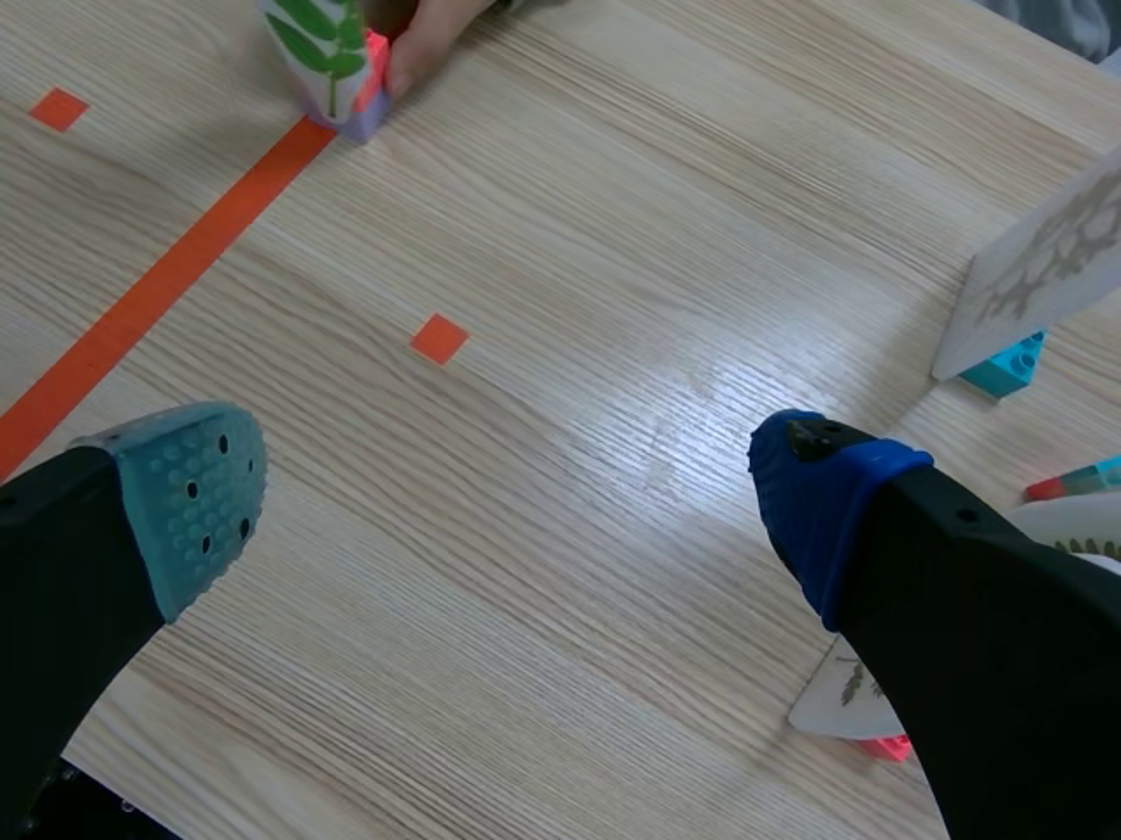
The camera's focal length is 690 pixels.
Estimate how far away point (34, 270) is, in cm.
29.6
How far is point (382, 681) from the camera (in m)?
0.260
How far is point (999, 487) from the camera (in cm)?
32.6
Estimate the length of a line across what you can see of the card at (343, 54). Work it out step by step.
True size ≈ 4.5 cm
Edges: (296, 78), (384, 35)
Apparent size = √((384 - 296)² + (78 - 35)²) = 98 px
